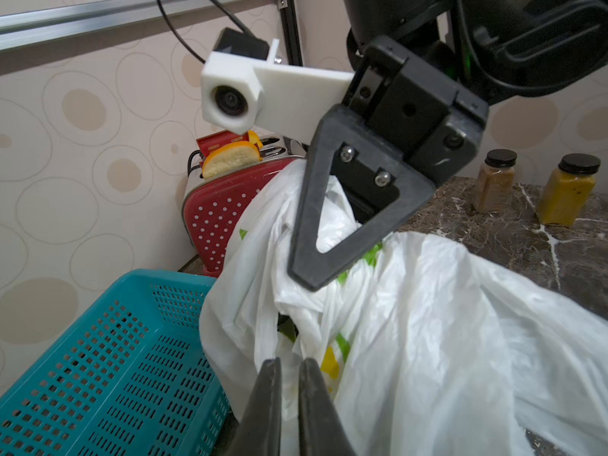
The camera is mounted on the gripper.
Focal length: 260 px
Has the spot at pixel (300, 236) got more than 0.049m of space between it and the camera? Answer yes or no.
yes

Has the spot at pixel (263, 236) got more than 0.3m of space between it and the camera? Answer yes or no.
no

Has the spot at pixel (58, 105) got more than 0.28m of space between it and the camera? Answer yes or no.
yes

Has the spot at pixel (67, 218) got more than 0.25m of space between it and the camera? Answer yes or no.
yes

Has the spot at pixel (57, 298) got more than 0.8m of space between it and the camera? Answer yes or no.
no

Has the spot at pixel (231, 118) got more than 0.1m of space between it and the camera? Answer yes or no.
yes

